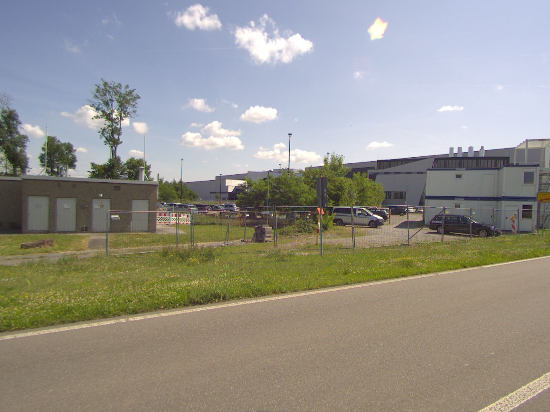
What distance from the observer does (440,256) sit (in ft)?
33.1

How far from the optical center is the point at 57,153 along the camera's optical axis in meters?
61.6

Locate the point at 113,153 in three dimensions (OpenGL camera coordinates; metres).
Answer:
(-32.22, 9.98, -66.55)

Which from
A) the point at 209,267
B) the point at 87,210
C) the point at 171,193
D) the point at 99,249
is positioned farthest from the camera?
the point at 171,193

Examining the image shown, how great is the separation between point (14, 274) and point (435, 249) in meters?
12.4

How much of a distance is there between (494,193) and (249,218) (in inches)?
915

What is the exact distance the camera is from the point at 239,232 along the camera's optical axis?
81.0ft

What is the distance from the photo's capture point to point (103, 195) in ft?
70.2

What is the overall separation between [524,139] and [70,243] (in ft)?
129

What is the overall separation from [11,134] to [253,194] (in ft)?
165

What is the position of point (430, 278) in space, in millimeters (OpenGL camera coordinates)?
(3390, -1525, -7502)

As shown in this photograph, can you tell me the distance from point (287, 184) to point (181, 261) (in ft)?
76.3

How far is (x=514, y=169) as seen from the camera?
29.9 m

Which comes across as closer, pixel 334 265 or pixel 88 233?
pixel 334 265

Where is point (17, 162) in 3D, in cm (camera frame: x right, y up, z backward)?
(-4563, 733, -5847)

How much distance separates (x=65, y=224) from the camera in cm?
2050

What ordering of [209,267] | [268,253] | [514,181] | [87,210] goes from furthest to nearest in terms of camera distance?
[514,181]
[87,210]
[268,253]
[209,267]

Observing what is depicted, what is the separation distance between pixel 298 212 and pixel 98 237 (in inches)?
771

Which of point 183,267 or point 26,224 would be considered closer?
point 183,267

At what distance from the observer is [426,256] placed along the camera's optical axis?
985 centimetres

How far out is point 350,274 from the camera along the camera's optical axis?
7.47 metres

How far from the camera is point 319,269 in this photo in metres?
7.91

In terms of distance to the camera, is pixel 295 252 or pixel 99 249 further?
pixel 99 249
